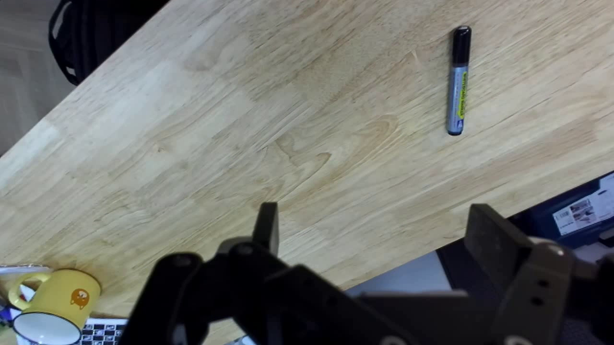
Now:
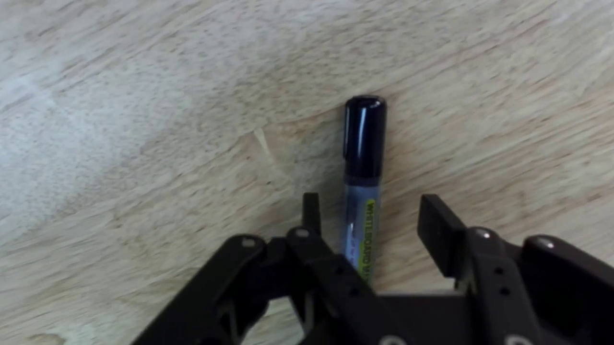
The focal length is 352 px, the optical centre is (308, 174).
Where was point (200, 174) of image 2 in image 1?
[388, 74]
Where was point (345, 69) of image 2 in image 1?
[451, 16]
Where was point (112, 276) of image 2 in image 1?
[351, 124]
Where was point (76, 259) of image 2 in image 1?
[337, 119]
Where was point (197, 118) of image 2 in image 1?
[387, 50]
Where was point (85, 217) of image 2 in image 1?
[341, 100]
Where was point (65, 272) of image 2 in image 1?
[332, 125]
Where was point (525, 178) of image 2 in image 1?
[535, 48]
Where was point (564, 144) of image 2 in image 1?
[555, 28]
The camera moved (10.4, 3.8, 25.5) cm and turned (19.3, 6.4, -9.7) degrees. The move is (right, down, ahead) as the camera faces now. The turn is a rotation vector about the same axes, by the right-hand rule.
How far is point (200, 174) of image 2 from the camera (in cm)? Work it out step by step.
Same point in image 1: (388, 74)
Lens distortion: small
Corrected for the turn = (388, 74) rotated by (-19.3, -6.4, 9.7) degrees = (351, 206)
Shift in x = 351 − 200 = 151 px
Pixels from centre = 351 − 308 = 43 px
Depth = (focal length × move right − pixels from centre × move ahead) / shift = (352 × 10.4 − 43 × 25.5) / 151 = (3660.8 − 1096.5) / 151 = 2564.3 / 151 = 17.0 cm
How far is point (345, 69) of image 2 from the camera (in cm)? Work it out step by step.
Same point in image 1: (451, 16)
Lens distortion: small
Corrected for the turn = (451, 16) rotated by (-19.3, -6.4, 9.7) degrees = (410, 166)
Shift in y = 166 − 69 = 97 px
Pixels from centre = 166 − 174 = -8 px
Depth = (focal length × move down − pixels from centre × move ahead) / shift = (352 × 3.8 − (-8) × 25.5) / 97 = (1337.6 − (-204)) / 97 = 1541.6 / 97 = 15.9 cm
